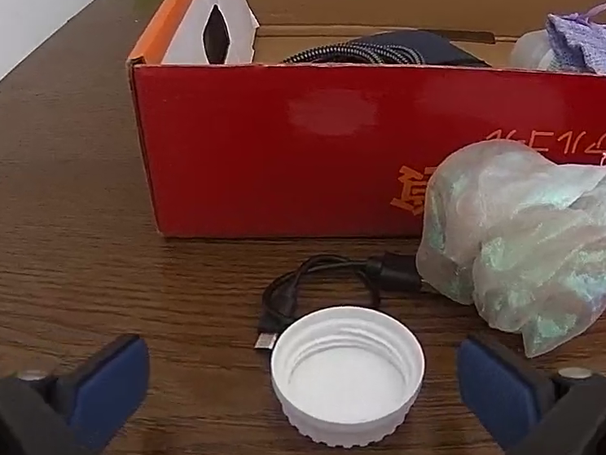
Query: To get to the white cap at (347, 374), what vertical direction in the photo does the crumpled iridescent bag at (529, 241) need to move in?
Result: Down
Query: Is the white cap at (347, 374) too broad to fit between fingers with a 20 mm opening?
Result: Yes
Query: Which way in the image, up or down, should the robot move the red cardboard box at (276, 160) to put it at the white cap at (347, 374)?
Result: Down
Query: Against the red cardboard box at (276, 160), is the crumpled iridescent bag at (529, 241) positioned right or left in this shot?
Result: Right
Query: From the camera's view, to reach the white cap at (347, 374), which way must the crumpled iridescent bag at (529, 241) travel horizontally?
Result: Left
